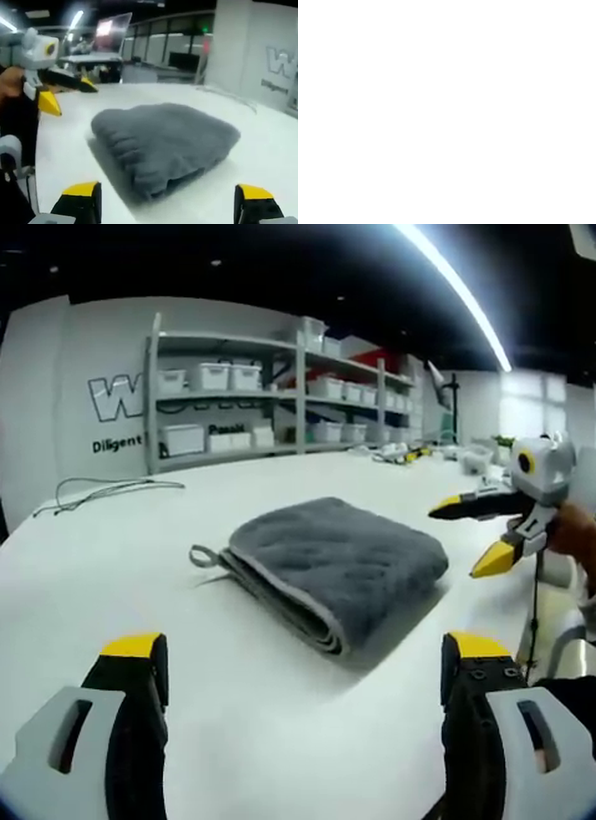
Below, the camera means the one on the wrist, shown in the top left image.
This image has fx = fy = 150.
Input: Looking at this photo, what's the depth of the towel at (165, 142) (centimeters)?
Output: 16.6 cm.
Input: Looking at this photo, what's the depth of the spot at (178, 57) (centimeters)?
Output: 357.1 cm.
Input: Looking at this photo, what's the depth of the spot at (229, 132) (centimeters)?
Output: 20.6 cm.
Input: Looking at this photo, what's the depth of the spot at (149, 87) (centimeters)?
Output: 76.1 cm.
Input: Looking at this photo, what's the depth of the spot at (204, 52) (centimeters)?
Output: 261.0 cm.
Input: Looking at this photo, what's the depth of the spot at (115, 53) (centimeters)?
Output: 71.3 cm.
